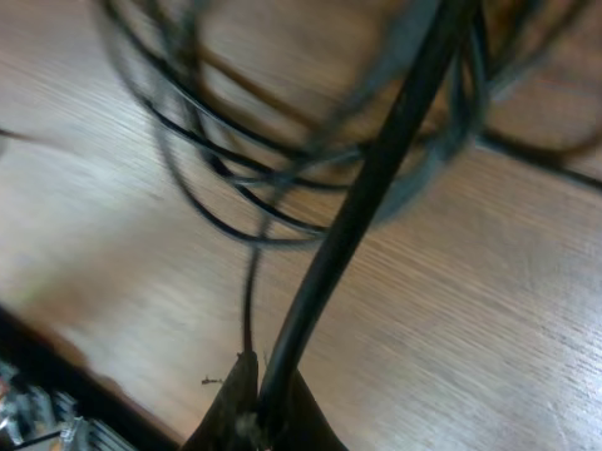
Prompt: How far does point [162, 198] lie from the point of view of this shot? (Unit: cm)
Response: 18.7

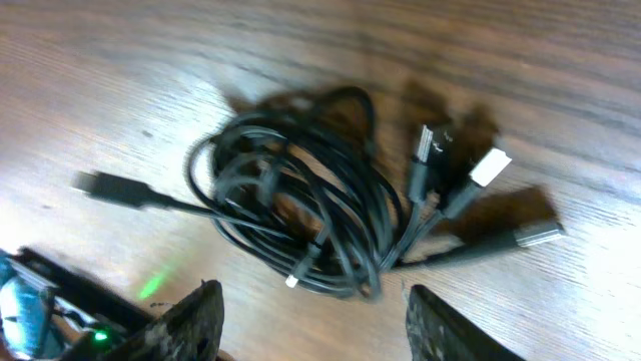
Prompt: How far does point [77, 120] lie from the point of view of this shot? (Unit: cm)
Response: 21.2

